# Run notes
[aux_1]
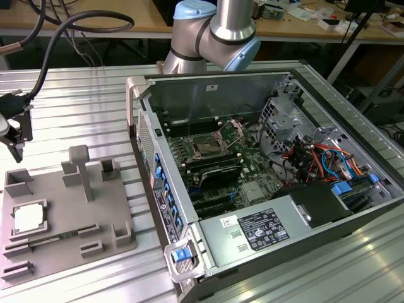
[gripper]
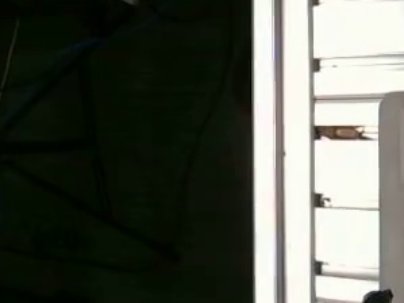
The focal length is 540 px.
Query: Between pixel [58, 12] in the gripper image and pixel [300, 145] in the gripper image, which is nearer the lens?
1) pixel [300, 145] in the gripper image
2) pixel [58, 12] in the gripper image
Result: 1
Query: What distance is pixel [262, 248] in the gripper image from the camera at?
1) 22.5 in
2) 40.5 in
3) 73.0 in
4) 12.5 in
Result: 4
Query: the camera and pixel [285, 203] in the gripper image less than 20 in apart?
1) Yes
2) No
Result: 1
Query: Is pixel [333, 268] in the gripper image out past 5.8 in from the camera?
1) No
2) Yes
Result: 2
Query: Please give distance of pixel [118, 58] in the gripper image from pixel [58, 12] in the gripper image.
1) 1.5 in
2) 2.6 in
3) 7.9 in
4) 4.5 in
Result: 3
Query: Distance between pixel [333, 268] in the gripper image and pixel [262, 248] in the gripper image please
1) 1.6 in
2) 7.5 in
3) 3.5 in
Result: 1
